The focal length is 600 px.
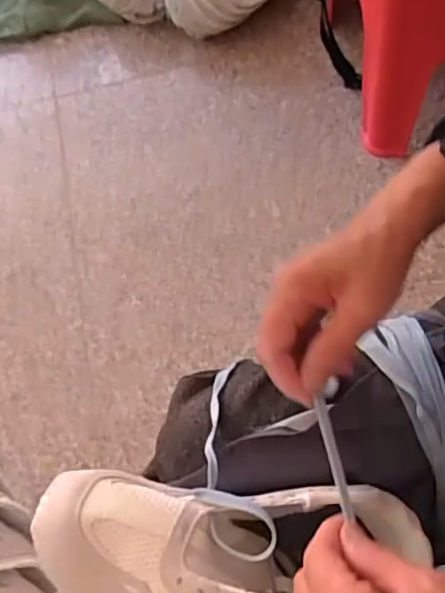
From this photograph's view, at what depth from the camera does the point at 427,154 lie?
356 mm

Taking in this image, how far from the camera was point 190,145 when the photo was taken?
115.2 cm

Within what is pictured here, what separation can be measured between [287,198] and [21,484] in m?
0.631

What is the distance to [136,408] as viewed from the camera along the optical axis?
93.0 centimetres

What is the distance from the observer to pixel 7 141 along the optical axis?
1245 millimetres

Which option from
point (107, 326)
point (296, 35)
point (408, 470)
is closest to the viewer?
point (408, 470)

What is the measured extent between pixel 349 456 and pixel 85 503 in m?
0.166

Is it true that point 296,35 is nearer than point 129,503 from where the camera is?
No

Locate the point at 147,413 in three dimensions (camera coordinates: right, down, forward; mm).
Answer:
(-108, 177, 922)

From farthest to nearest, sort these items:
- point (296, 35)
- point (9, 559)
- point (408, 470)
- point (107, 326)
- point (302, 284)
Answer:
point (296, 35), point (107, 326), point (9, 559), point (408, 470), point (302, 284)

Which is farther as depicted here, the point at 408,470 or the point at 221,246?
the point at 221,246

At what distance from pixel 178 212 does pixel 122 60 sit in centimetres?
39.8

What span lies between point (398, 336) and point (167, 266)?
64.1 centimetres

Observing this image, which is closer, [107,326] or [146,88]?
[107,326]

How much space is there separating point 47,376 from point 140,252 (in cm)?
25.0

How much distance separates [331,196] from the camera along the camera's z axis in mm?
1028

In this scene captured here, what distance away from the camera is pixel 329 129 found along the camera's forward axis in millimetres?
1119

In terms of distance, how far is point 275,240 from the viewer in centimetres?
102.7

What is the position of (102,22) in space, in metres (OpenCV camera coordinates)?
(-0.242, -0.576, 1.350)

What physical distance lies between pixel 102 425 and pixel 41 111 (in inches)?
26.76

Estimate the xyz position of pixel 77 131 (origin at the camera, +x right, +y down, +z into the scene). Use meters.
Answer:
(-0.268, -0.314, 1.225)

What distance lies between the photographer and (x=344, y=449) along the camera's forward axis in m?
0.386

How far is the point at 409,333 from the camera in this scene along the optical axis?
0.430m
